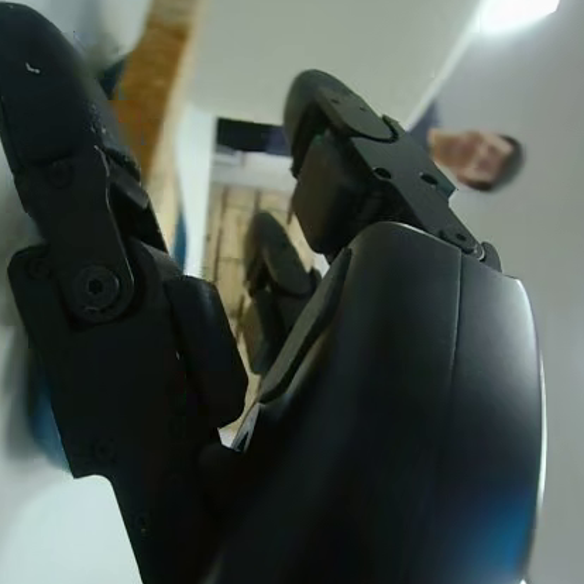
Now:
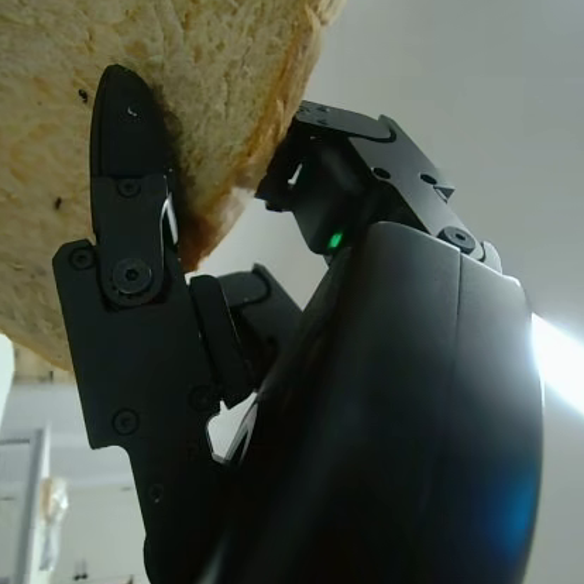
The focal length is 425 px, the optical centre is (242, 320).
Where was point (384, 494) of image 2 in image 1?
on the gripper
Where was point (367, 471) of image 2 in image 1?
on the gripper
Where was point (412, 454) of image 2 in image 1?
on the gripper
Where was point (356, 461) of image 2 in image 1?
on the gripper
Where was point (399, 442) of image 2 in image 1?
on the gripper
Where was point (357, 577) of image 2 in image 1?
on the gripper
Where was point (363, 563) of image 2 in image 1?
on the gripper
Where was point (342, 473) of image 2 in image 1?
on the gripper
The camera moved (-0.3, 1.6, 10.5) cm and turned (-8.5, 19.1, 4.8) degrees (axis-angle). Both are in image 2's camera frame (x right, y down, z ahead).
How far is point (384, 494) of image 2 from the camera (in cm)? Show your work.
Match in image 1: it moves with the camera, so can't triangulate
Estimated depth: about 5.2 cm
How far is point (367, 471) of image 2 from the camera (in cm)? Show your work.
Match in image 1: it moves with the camera, so can't triangulate
Estimated depth: about 5.3 cm
